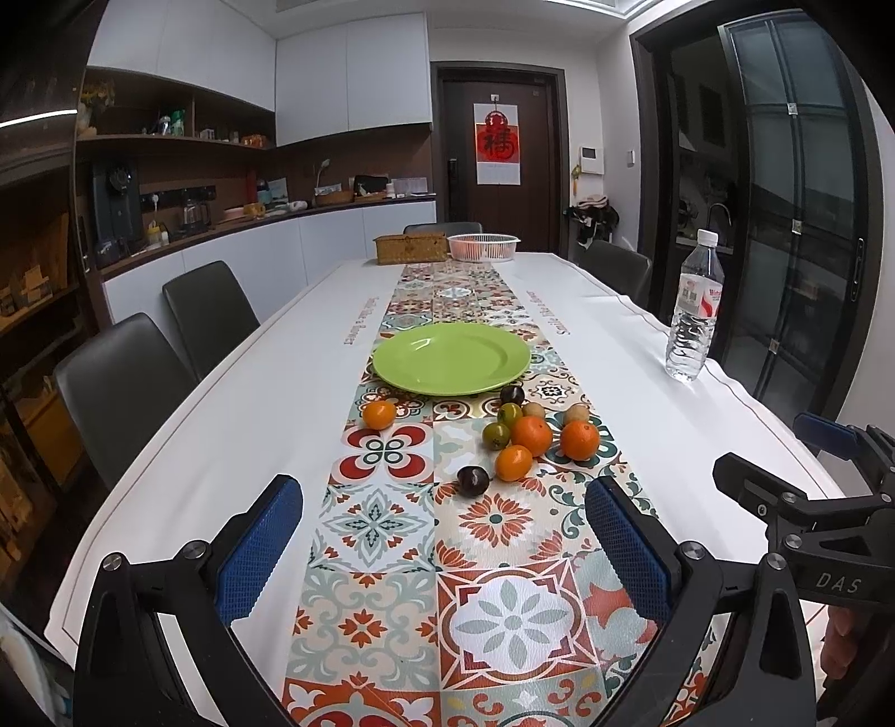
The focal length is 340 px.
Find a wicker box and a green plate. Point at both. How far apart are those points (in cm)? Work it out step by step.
Wicker box: at (418, 246), depth ≈ 117.4 cm
Green plate: at (439, 359), depth ≈ 50.3 cm
Gap across the image ≈ 46.0 cm
Depth gap = 117.4 − 50.3 = 67.1 cm
Straight-line distance = √(gap across the image² + depth gap²) = √(46.0² + 67.1²) = 81.4 cm
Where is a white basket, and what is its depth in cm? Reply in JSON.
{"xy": [470, 248], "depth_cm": 116.0}
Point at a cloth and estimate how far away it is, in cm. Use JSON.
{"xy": [268, 412], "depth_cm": 41.1}
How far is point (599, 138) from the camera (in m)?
1.915
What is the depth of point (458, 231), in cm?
144.3
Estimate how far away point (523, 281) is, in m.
0.916
